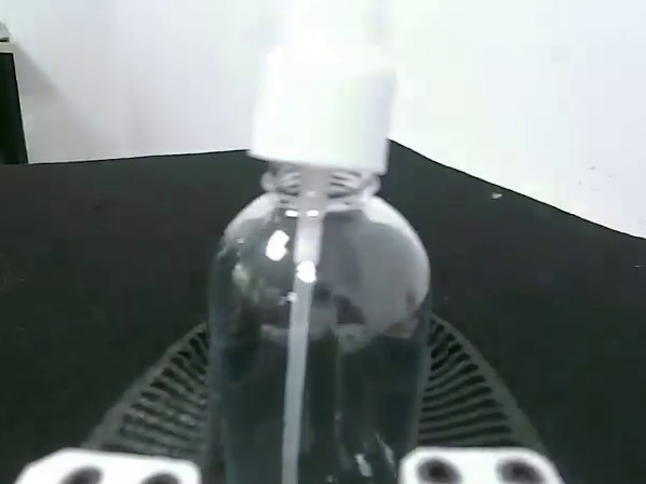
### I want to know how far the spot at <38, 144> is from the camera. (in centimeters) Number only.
148.4

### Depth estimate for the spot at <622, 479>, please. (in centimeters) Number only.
15.7

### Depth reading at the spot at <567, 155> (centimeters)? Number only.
41.3

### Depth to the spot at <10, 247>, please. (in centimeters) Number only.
23.9

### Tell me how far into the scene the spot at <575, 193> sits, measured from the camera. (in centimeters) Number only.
41.9

